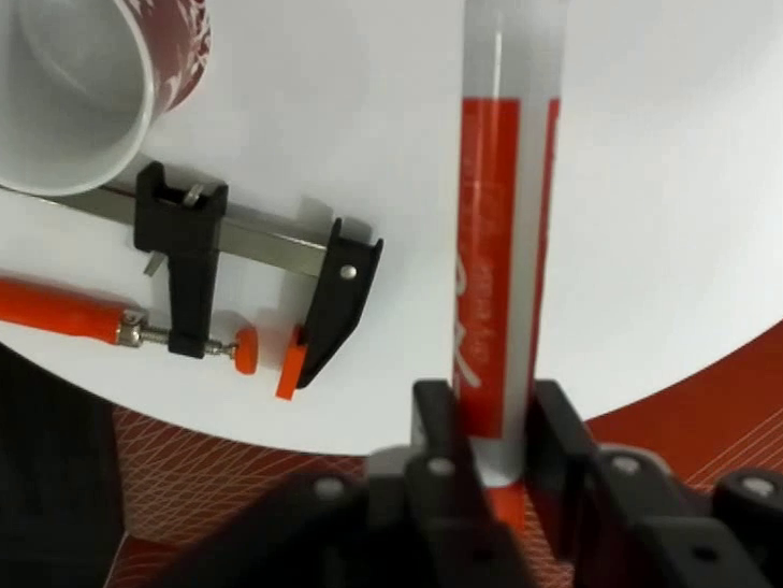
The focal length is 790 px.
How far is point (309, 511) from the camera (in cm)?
11.4
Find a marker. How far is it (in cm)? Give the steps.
Pixel: (497, 248)
Endpoints: (456, 234), (547, 240)
Span in pixels = sqrt((547 - 456)^2 + (240 - 234)^2) = 91 px
True span: about 1.6 cm
Distance from the camera = focal length * true span / span in pixels = 790 * 1.6 / 91 = 13.9 cm
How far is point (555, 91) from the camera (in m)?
0.14
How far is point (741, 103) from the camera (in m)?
0.35
